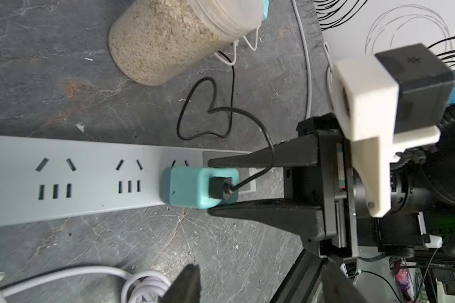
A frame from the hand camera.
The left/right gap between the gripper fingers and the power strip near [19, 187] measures 12.7cm left.
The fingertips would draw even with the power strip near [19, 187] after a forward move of 4.2cm.
